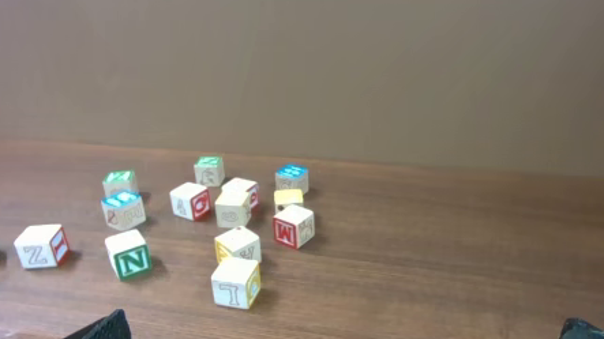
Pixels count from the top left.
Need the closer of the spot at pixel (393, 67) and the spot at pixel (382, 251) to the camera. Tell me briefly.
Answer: The nearer one is the spot at pixel (382, 251).
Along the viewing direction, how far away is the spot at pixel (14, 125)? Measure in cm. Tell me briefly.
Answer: Maybe 77.6 centimeters.
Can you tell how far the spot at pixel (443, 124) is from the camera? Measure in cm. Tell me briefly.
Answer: 59.5 centimeters.
